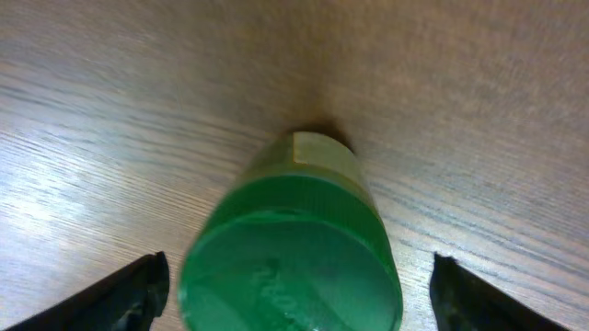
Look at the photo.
Please give the horizontal and the vertical move that line up the jaws with the green-lidded container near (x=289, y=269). (in mm) Left by 0 millimeters, up by 14 millimeters.
